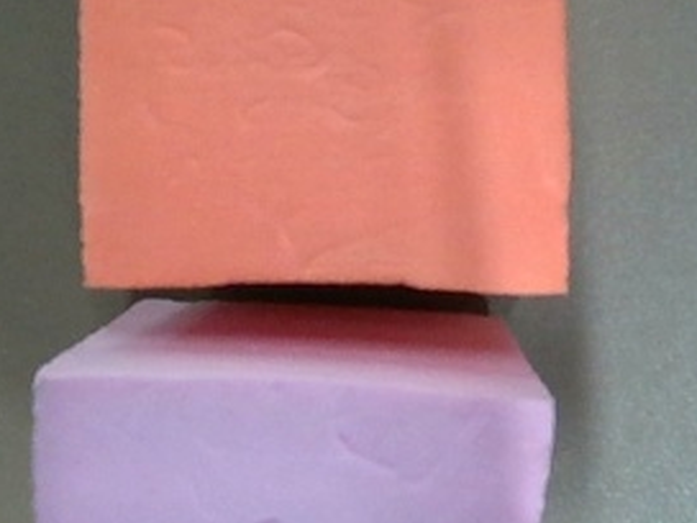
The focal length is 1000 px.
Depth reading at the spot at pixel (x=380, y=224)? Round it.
12 centimetres
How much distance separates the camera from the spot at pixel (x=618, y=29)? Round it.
17 centimetres
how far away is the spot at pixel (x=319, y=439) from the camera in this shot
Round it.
11 centimetres
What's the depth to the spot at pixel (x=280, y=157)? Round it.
12 centimetres
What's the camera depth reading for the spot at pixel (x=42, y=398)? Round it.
11 centimetres
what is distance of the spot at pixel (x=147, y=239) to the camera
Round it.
13 centimetres
